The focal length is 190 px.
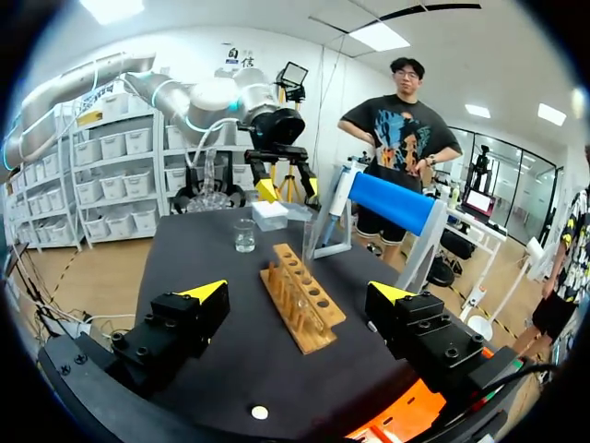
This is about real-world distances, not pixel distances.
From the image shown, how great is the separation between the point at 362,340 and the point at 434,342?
1.111 ft

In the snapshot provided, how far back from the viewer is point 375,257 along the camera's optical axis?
581 millimetres

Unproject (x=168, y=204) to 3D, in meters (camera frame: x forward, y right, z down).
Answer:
(1.642, -1.316, -0.112)

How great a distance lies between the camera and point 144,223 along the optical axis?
5.177 ft

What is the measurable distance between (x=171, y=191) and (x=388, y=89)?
3.949 metres

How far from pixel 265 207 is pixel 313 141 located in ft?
7.368

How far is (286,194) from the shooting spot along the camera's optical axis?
2638 mm

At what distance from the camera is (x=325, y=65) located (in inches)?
88.75

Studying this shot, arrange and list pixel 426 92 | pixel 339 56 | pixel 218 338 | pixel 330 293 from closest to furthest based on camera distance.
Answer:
1. pixel 218 338
2. pixel 330 293
3. pixel 339 56
4. pixel 426 92

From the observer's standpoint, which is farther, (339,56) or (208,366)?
(339,56)

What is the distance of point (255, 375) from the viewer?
0.757 feet

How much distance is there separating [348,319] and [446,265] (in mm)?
1348

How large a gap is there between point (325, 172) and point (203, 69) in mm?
2310

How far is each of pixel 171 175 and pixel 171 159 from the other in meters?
0.268

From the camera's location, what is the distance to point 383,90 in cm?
288.9

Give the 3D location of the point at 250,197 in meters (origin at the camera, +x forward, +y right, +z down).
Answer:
(2.180, -0.558, -0.213)

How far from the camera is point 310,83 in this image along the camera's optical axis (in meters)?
2.296

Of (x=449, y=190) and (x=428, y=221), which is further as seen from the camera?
(x=449, y=190)

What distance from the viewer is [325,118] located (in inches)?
103.22

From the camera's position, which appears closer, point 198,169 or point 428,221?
point 428,221

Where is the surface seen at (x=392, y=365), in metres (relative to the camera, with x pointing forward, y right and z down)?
(0.245, 0.170, 0.272)

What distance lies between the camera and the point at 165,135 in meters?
1.434

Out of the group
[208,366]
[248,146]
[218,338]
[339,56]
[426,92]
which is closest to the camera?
[208,366]
